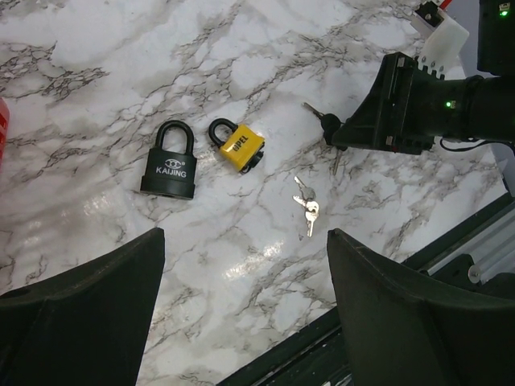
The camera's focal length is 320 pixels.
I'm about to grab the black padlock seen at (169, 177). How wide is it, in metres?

0.050 m

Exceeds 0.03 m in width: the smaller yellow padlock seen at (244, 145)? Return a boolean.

true

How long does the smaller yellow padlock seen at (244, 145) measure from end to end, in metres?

0.071 m

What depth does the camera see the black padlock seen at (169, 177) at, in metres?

0.338 m

